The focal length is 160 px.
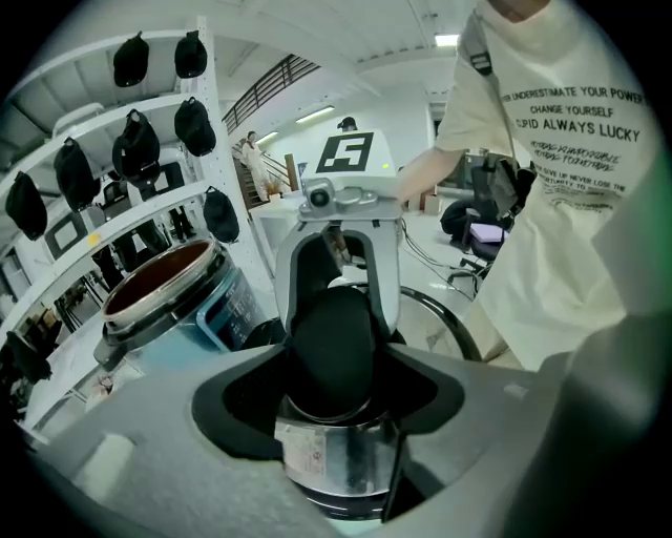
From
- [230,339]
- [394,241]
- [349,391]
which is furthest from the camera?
[230,339]

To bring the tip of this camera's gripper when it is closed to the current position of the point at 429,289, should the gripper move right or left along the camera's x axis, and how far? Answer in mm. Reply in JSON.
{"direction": "right", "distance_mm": 899}

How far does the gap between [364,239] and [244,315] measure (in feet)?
0.67

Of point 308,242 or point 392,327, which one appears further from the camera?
point 308,242

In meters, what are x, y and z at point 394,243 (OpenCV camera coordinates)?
(0.050, -0.018, 0.120)

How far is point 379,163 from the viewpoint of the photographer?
12.1 centimetres

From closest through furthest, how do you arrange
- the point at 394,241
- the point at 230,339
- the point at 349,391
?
the point at 349,391, the point at 394,241, the point at 230,339

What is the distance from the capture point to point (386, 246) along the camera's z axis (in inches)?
4.73

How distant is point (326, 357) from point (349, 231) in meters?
0.10

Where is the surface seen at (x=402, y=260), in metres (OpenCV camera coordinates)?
(0.843, -0.075, 1.779)

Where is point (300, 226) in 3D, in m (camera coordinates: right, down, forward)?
(-0.031, -0.041, 0.159)

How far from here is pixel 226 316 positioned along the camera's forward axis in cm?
18.0

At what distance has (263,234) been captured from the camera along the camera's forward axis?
1427mm

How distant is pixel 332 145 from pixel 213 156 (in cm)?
74.0

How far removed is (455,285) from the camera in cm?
127.1

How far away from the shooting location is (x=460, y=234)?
5.342 ft

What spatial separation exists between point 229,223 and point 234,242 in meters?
0.12

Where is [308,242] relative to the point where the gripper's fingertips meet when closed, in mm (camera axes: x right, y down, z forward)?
(-29, -76, 35)

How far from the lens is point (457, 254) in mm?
1642

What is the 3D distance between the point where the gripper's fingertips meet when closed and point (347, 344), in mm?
11

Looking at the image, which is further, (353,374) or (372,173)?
(372,173)

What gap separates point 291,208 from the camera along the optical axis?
1.08 m

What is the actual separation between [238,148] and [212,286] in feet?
20.84

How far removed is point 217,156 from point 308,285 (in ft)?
2.64

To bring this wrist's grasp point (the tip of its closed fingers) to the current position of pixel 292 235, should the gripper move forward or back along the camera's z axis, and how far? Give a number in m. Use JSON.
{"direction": "forward", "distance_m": 0.045}

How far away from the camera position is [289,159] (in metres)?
3.37

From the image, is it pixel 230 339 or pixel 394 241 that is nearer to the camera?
pixel 394 241
